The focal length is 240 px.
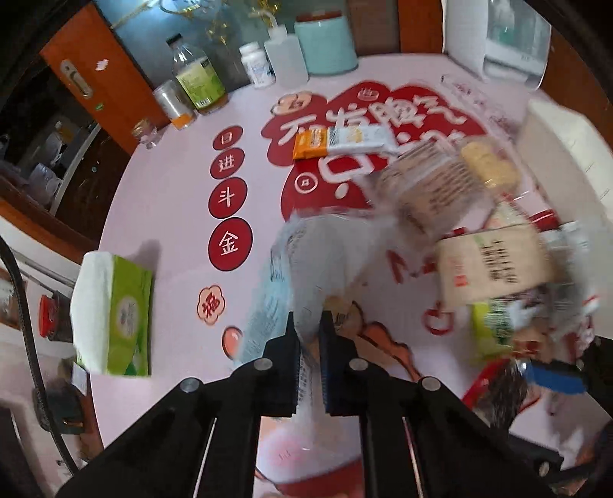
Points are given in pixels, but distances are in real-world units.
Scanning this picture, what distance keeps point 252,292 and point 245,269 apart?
0.03 meters

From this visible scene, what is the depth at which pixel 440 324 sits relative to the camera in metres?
0.17

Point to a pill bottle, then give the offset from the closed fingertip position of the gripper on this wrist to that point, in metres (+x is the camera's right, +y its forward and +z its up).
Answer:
(257, 63), offset (-0.091, 0.197, 0.409)

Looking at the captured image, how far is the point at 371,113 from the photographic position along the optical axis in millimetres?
283

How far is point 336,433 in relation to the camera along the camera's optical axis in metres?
0.15

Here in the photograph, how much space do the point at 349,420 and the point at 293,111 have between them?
1.331 feet

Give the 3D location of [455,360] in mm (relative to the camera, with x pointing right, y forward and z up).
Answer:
(126, 155, -85)

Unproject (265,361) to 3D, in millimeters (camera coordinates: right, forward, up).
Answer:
(-15, 81, -38)

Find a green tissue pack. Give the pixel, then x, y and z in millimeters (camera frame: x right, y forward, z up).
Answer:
(115, 318), at (-197, 181, -61)

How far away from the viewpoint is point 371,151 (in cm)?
24.3

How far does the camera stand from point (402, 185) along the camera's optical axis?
17.9 cm

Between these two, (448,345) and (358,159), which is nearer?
(448,345)

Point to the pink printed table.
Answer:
(172, 199)

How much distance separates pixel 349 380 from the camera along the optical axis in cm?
7.3

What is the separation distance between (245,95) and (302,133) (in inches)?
9.75

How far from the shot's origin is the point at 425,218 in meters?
0.17

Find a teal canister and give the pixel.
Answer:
(326, 42)

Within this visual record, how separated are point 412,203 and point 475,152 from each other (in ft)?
0.42

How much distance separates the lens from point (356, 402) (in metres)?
0.06

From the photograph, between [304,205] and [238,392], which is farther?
[304,205]

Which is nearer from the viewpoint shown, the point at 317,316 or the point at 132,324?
the point at 317,316
